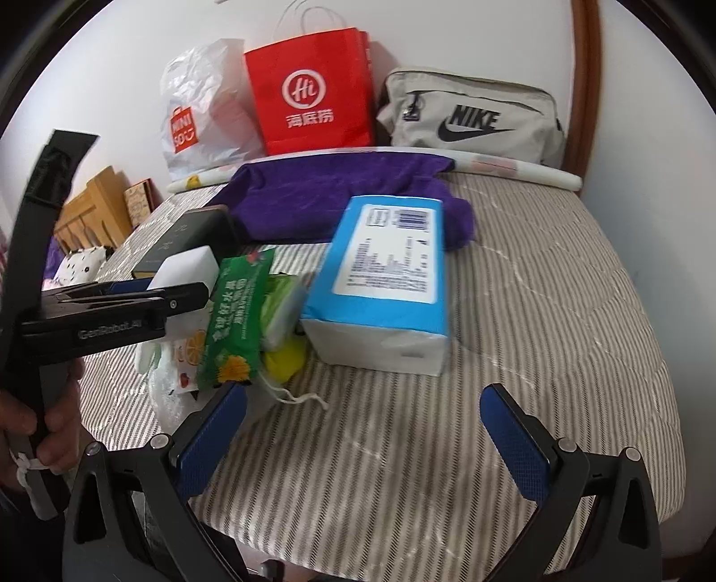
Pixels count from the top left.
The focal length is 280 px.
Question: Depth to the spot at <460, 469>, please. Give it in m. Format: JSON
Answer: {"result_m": 0.149}

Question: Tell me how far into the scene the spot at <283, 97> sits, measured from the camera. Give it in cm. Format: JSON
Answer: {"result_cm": 41.4}

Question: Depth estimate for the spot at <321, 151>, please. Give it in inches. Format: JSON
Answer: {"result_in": 17.3}

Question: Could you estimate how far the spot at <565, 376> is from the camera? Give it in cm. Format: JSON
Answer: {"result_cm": 17.8}

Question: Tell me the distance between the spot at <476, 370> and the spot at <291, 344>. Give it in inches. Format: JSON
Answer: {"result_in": 5.5}

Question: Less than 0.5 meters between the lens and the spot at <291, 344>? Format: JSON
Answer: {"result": true}

